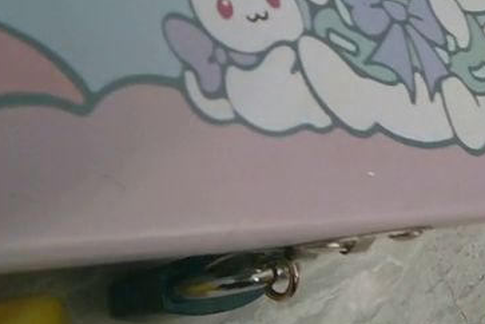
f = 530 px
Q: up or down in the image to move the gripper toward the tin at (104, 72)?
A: Up.
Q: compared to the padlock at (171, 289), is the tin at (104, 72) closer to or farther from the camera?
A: Closer.
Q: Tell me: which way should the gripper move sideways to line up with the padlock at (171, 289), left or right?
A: Left.
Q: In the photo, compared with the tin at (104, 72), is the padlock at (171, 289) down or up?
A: Down.
